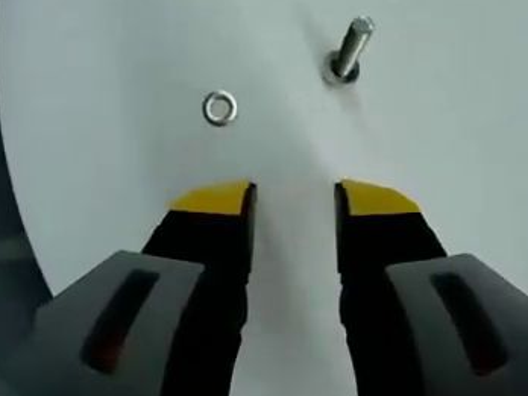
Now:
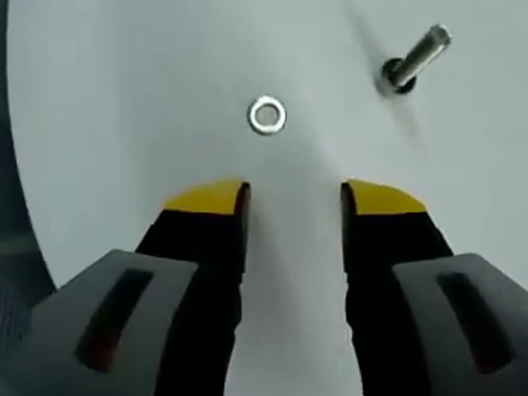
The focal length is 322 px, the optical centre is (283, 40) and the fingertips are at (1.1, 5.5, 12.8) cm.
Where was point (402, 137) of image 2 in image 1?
[351, 124]
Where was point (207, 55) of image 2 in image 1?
[171, 57]
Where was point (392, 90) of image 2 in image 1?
[337, 80]
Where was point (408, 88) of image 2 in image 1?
[353, 77]
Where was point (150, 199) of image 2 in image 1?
[137, 200]
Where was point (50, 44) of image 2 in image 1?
[35, 54]
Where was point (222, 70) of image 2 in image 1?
[184, 70]
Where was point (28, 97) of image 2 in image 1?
[17, 105]
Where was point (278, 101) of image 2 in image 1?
[230, 94]
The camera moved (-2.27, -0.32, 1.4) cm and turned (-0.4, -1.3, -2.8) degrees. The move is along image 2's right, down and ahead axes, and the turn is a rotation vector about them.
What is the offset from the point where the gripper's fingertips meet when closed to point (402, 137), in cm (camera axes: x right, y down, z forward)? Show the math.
Same point in image 1: (351, 124)
Lens distortion: too large to triangulate
Depth by eye ≈ 14.8 cm
Right of the camera ≈ 6.0 cm
Down from the camera ≈ 4.8 cm
Offset = (right, down, depth) − fingertips = (6.0, 4.8, 14.8) − (1.1, 5.5, 12.8) = (4.9, -0.7, 2.0) cm
Between the fingers? no
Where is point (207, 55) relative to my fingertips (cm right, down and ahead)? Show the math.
Same point in image 1: (171, 57)
Lens distortion: too large to triangulate
Depth by eye ≈ 16.6 cm
Right of the camera = (x − centre x) × depth / focal length = (207 − 283) × 16.6 / 322 = -3.9 cm
Down from the camera = (y − centre y) × depth / focal length = (55 − 40) × 16.6 / 322 = 0.8 cm
Offset = (right, down, depth) − fingertips = (-3.9, 0.8, 16.6) − (1.1, 5.5, 12.8) = (-5.0, -4.7, 3.8) cm
Between the fingers? no
